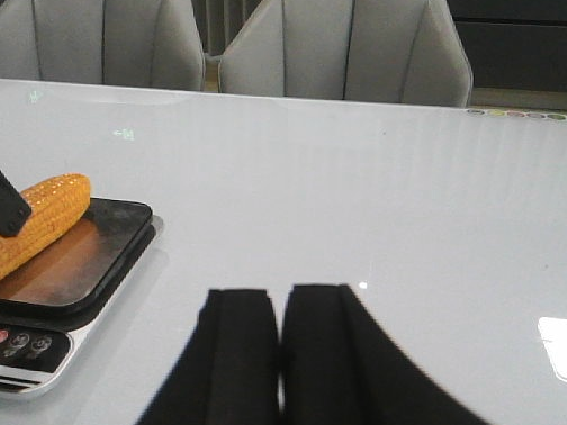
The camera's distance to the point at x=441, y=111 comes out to 32 in.
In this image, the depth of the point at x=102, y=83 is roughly 48 in.
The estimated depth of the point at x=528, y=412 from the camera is 13 in.
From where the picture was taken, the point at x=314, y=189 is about 23 in away.
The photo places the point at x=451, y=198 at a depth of 23 in.
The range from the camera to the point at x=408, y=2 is 42 in.
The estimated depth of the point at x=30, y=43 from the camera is 45 in.
